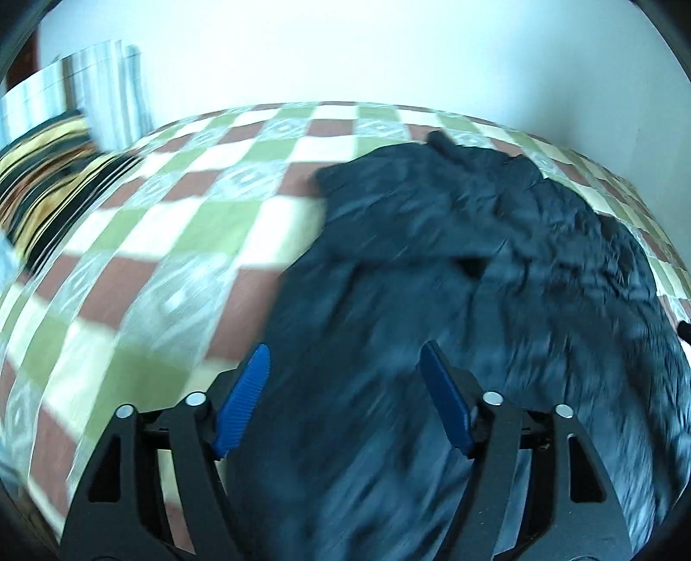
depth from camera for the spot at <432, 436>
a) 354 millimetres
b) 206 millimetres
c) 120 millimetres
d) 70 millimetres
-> c)
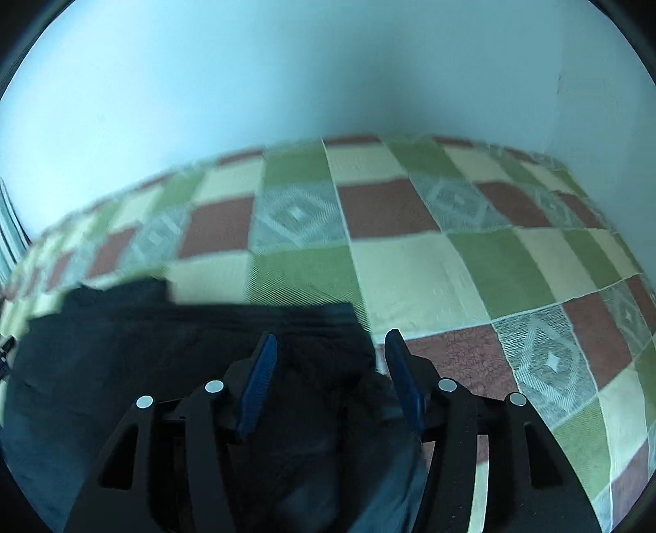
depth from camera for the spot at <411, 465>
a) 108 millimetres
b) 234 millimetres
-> a)
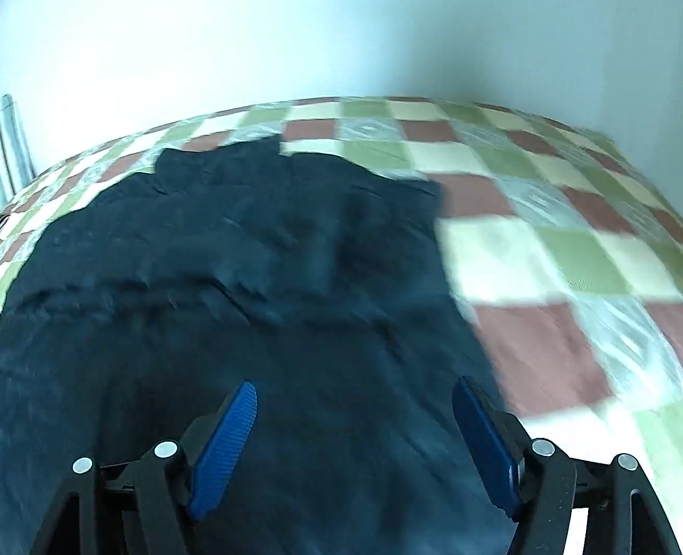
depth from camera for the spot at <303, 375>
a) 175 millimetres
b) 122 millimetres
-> a)
